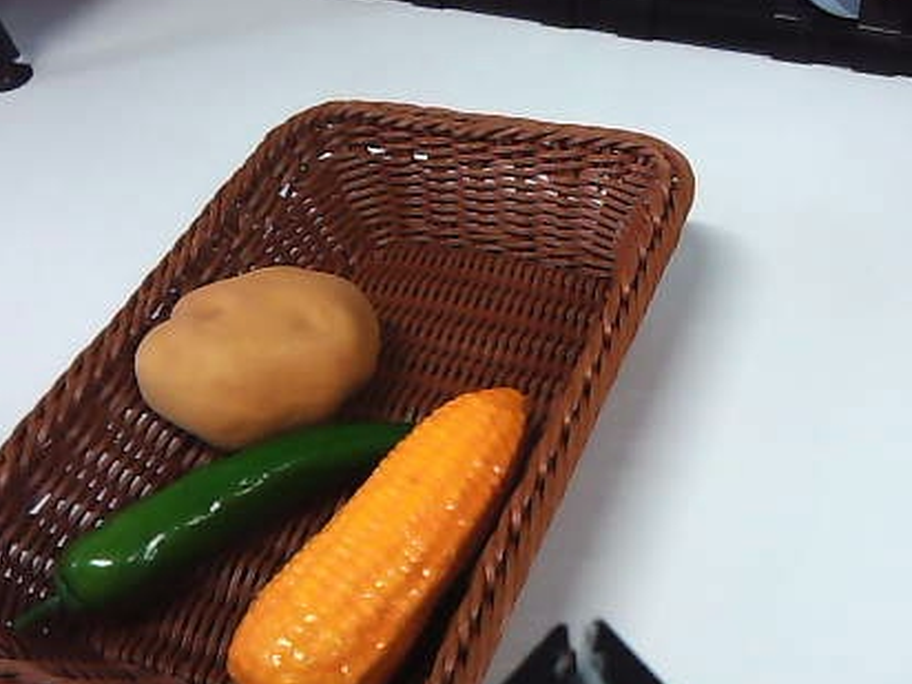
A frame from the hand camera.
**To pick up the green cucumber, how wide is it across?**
~2.8 centimeters

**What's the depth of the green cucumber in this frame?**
~34.9 centimeters

